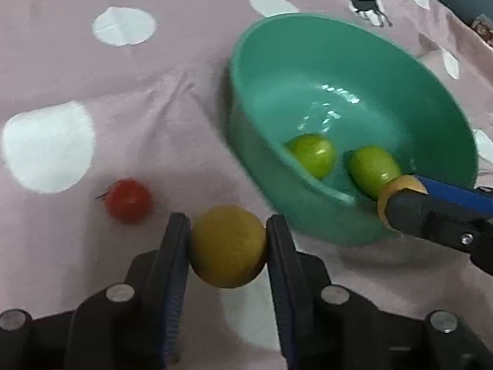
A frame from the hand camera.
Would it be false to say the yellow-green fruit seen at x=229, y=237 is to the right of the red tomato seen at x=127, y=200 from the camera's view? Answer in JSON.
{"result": "no"}

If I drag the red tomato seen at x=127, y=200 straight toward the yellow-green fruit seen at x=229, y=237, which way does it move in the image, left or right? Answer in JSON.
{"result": "right"}

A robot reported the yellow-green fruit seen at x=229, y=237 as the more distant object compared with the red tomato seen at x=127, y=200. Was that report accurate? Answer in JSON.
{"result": "no"}

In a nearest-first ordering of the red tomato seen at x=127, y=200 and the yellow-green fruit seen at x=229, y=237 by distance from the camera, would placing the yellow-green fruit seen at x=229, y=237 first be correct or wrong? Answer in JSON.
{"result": "correct"}

